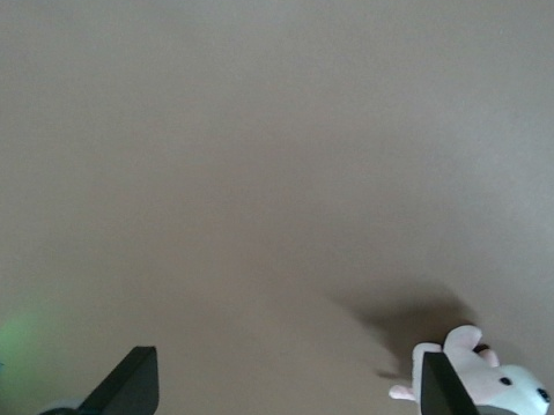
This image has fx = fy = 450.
To line the gripper up with the small pale puppy plush, it should move 188 millimeters right and 132 millimeters down.
In the pointing direction, the distance still to close between the jaws and the small pale puppy plush is 248 millimeters.
